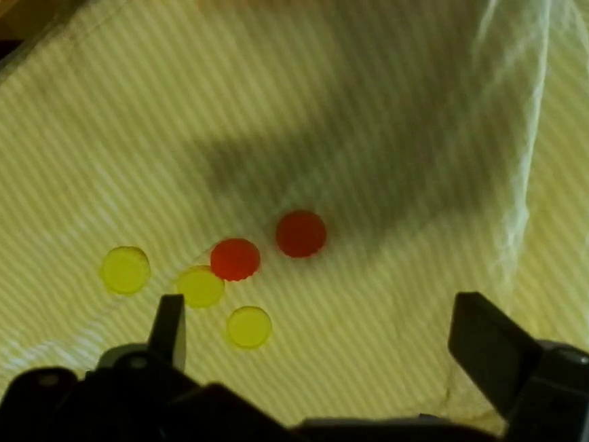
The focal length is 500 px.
How wide do my fingers need to spread to hold the yellow chip at (125, 272)?
I'd estimate 3.3 centimeters.
How much distance separates the camera from the yellow chip at (125, 272)?
It's 33.1 centimeters away.
